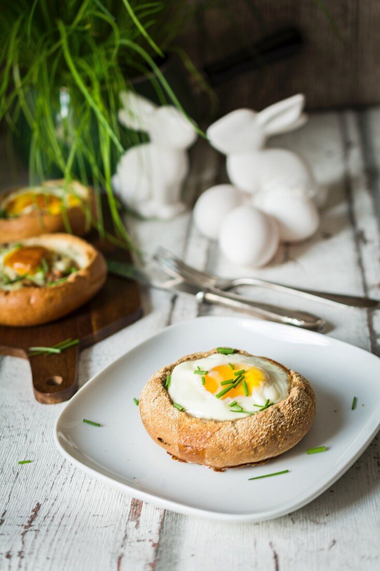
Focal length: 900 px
How far does the bread roll with fried egg near <226, 410> extend at its longest (millimetres)? A rough figure will do. Answer in JSON. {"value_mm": 98}
What is the true length of the knife handle near <262, 309>, not its size in pixels (millimetres)? A rough figure will do. Answer in JSON. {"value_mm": 94}
What's the minimum gripper opening that fits around the white ceramic bunny figurine near <153, 158> (millimetres)? A rough figure will do. Answer in JSON. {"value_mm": 59}
In terms of depth, which comes first from the camera: the knife handle near <262, 309> or the white ceramic bunny figurine near <153, 158>? Answer in JSON. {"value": "knife handle"}
